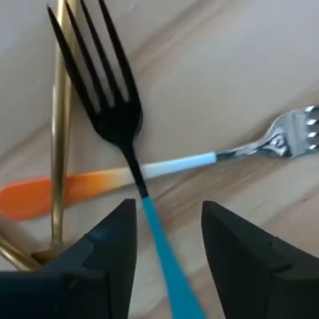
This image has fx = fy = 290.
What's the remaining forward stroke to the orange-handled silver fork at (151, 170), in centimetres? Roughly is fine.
About 2 cm.
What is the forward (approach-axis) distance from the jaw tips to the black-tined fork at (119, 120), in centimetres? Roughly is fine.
About 2 cm.
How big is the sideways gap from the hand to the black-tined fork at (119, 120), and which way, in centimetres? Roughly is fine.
2 cm left.
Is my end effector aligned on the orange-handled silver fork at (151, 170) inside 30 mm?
Yes.
